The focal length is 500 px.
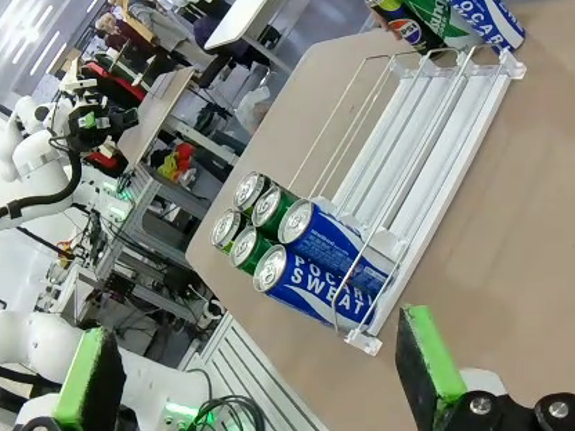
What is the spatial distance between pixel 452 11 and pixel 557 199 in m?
0.30

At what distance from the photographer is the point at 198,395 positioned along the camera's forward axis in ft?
3.31

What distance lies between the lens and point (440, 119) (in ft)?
2.01

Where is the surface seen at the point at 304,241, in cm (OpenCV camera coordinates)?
(1.7, 2.5, 48.6)

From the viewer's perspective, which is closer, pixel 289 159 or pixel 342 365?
pixel 342 365

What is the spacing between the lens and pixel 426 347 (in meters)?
0.13

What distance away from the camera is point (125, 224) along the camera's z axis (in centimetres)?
244.3

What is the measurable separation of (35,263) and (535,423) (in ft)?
9.49

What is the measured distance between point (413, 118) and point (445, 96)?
5.8 centimetres

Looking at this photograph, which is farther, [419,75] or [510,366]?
[419,75]

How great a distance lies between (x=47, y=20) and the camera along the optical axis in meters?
4.02

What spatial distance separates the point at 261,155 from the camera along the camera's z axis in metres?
1.05

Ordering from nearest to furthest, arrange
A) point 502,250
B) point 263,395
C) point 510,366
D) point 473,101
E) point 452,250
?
point 510,366, point 502,250, point 452,250, point 473,101, point 263,395

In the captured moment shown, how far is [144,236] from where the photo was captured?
8.350ft

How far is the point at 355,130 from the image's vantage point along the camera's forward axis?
0.79 metres

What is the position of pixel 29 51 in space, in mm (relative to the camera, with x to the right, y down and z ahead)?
(-2443, -1533, 4152)

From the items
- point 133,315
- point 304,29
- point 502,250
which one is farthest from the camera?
point 304,29

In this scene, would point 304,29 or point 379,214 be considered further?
point 304,29

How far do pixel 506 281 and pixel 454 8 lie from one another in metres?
0.35

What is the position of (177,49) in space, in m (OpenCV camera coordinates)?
(-1.043, -1.576, 4.516)

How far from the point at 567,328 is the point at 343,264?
0.23 m

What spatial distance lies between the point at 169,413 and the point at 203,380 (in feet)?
0.39

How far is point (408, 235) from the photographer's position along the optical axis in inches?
22.18
